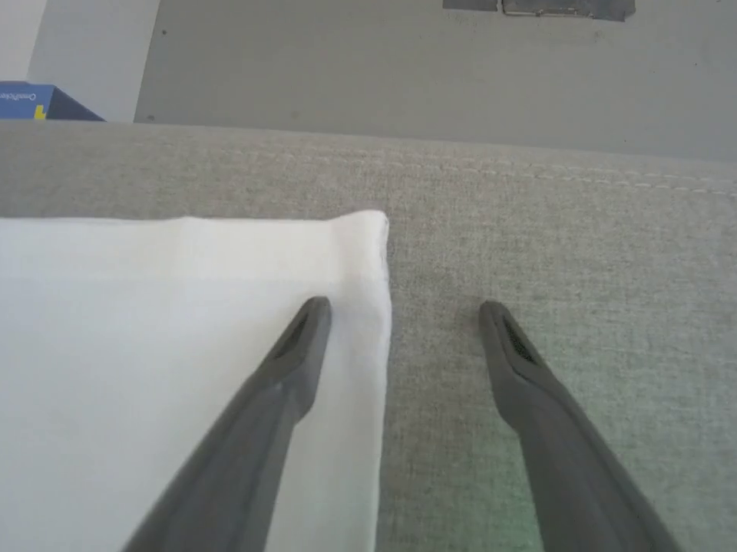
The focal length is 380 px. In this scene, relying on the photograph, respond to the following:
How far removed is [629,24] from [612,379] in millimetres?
588

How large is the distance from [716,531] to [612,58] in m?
0.564

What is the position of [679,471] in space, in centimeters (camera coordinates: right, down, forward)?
(8.0, 5.1, 9.1)

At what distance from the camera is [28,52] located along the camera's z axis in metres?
0.392

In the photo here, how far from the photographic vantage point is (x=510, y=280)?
0.104 meters

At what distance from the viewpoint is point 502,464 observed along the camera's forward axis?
0.094m

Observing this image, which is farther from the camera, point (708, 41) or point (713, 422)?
point (708, 41)

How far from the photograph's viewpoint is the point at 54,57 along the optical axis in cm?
42.2

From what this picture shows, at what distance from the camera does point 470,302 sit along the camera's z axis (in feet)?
0.345

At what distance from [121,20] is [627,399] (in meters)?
0.684

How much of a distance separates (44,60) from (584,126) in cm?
62.9

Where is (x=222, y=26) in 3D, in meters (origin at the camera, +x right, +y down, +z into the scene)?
(-0.205, -0.352, 0.534)

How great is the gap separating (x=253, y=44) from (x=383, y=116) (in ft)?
0.703

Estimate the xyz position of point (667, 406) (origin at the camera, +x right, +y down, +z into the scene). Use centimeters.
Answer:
(8.0, 3.5, 9.5)

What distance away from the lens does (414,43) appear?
49.8 cm

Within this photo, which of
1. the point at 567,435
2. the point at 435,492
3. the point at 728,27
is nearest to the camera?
the point at 567,435

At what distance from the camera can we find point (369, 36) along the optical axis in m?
0.506

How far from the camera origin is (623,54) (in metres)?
0.465

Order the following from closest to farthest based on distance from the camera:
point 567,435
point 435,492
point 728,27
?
point 567,435 < point 435,492 < point 728,27

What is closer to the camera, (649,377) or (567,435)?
(567,435)

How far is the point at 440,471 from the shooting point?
91mm

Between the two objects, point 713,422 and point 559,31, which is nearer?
point 713,422

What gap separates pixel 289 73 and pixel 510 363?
54.1cm
